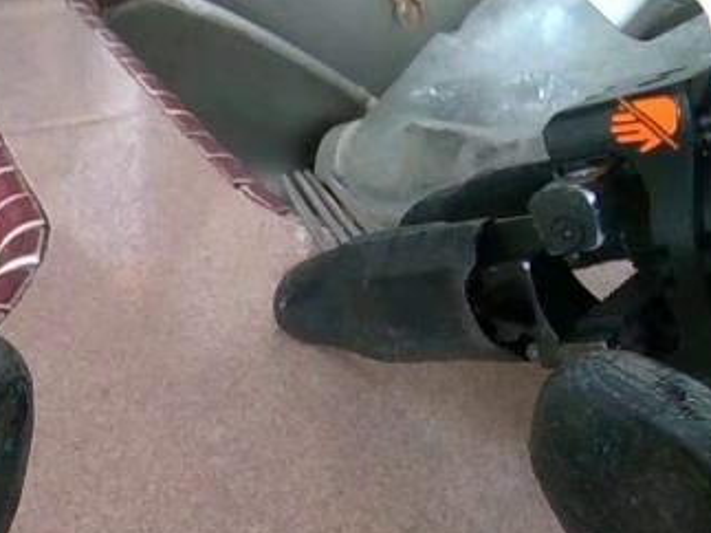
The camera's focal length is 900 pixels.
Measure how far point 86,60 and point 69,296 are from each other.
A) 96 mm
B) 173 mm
B
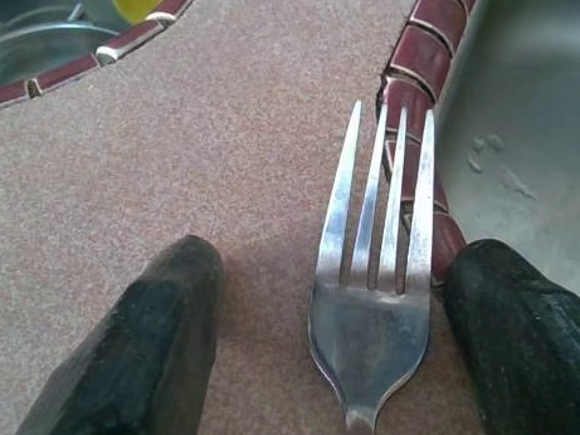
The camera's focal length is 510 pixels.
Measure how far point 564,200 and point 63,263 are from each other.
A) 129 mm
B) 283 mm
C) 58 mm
B
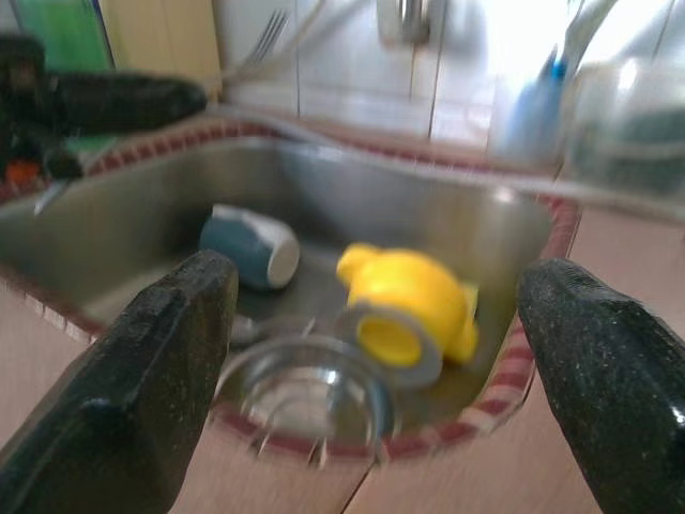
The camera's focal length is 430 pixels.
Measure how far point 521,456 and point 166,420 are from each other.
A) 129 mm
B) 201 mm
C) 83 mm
A
